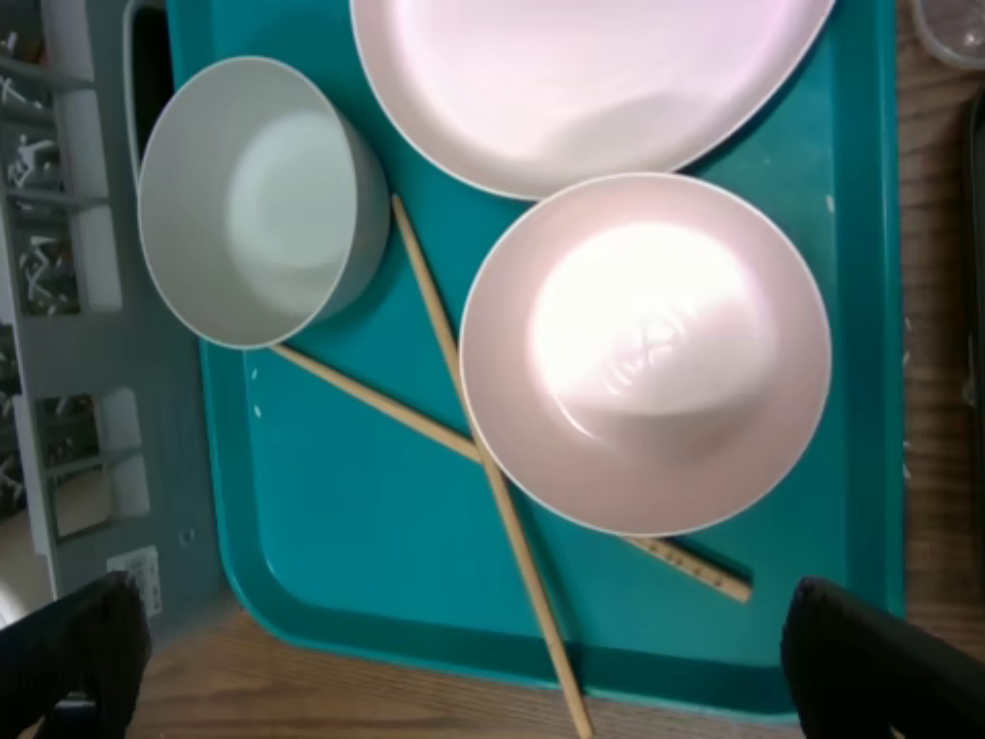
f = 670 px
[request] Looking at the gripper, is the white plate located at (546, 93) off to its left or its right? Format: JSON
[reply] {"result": "right"}
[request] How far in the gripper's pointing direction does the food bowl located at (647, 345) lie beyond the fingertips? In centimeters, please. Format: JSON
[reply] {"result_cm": 16.7}
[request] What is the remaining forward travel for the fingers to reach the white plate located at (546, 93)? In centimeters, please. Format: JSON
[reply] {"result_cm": 21.4}
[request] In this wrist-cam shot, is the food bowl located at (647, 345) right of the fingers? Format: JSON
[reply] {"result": true}
